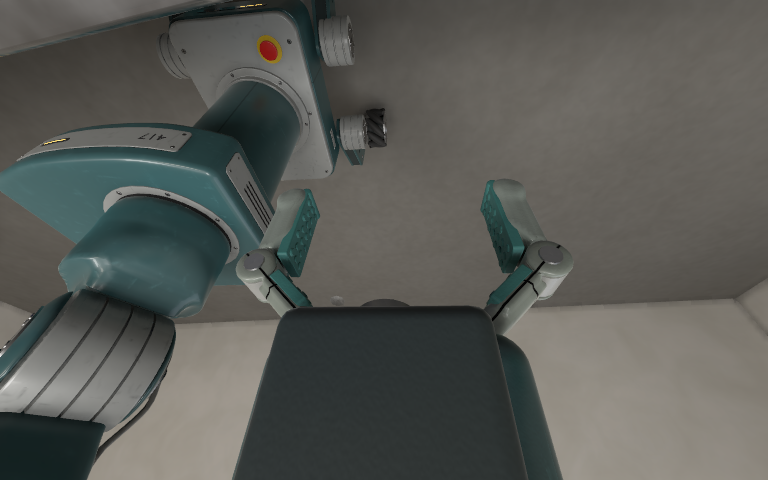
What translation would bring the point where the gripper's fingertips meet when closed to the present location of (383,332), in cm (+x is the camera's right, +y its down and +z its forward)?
(-0.6, 3.1, -8.0)

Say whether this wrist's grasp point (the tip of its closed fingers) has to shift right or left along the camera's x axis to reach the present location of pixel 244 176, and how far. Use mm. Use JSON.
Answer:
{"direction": "left", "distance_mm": 191}

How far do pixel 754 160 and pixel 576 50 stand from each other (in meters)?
1.031

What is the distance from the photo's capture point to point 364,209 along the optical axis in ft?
4.947

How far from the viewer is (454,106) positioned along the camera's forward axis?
3.529ft

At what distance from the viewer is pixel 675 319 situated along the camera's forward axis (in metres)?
2.043

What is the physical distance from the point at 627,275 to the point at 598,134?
4.123ft

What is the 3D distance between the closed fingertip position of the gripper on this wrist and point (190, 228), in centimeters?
32.9

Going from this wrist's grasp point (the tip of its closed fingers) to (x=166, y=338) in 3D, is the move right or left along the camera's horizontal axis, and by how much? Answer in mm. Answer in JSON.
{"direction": "left", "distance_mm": 237}

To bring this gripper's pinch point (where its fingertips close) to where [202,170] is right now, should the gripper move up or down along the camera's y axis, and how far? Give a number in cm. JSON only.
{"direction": "up", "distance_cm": 6.0}

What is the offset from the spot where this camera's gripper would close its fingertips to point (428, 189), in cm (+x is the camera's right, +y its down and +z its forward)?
(21.3, -23.0, 127.0)

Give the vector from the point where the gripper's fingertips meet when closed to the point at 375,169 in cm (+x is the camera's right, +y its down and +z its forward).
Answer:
(-4.5, -30.9, 119.0)

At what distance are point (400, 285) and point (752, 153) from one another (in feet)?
5.983

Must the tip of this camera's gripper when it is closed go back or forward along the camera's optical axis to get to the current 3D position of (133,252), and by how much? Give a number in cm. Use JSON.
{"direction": "forward", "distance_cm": 18.0}

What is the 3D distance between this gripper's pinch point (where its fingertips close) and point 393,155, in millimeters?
1185

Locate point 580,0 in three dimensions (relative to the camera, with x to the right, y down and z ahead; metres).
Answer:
(0.576, -0.702, 0.828)

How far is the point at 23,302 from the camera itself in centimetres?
254.6

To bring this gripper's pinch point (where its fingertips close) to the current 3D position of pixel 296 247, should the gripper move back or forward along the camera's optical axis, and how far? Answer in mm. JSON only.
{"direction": "back", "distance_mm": 18}

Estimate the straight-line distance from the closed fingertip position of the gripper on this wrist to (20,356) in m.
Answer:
0.331

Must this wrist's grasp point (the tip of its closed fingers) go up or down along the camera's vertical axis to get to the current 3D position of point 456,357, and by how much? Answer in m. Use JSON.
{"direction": "down", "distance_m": 0.033}
